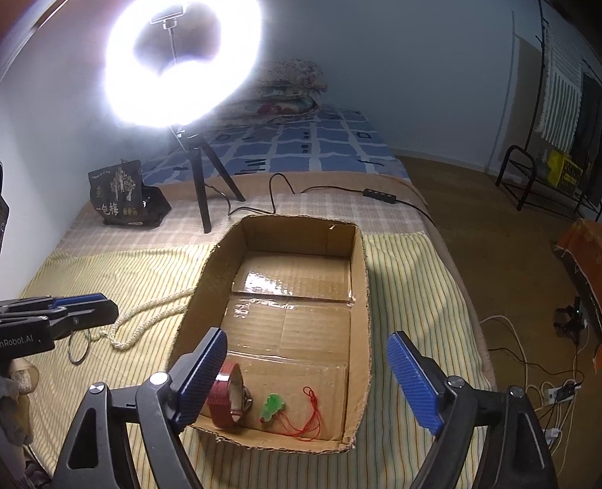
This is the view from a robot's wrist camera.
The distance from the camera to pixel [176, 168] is seventy centimetres.
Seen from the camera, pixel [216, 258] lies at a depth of twenty-eight centimetres.
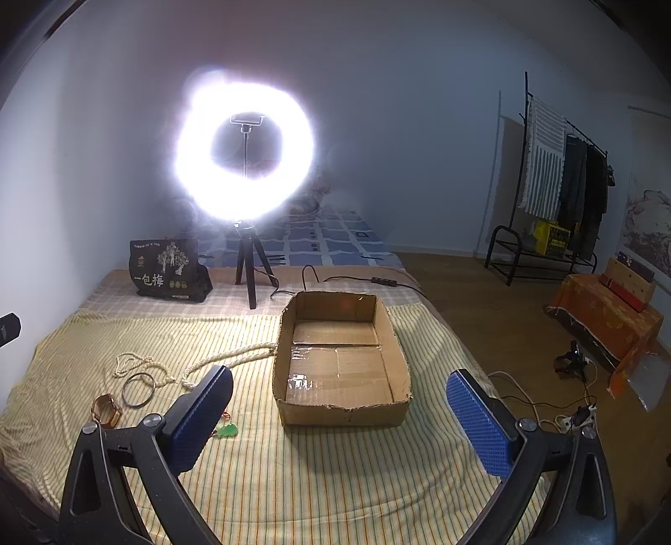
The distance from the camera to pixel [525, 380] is eighty centimetres.
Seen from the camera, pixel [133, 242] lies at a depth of fifty-one centimetres.
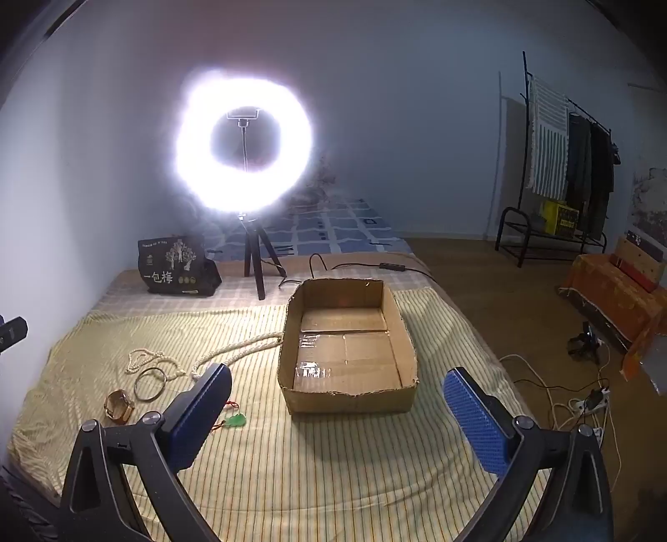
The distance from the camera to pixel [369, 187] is one hundred seventy-four centimetres.
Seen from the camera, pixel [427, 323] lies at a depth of forty-seven centimetres.
